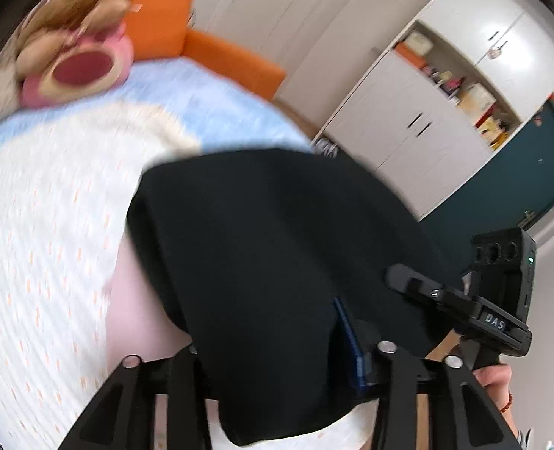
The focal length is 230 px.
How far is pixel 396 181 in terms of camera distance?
1.404 meters

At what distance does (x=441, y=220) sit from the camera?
4.685ft

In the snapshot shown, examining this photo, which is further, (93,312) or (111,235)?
(111,235)

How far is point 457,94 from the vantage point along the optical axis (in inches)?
39.49

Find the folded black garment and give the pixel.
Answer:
(271,257)

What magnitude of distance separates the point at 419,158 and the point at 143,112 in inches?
57.40

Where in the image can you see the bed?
(51,211)

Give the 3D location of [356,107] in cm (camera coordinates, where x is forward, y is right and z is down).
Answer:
(135.2, 50.6, -78.8)

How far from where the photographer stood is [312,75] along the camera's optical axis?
1.760 m

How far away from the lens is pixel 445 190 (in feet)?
3.956

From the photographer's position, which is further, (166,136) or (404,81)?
(404,81)

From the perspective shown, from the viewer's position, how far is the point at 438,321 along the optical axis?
0.459ft

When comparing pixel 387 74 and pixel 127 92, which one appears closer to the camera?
pixel 127 92

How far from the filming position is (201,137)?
0.416 m

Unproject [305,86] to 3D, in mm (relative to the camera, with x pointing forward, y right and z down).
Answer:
(1849, 239, -1263)

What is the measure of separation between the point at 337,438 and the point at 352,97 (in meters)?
1.645

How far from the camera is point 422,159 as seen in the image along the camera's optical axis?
1.230 metres

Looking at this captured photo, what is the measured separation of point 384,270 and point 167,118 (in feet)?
1.469

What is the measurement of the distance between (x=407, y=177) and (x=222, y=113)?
4.218ft
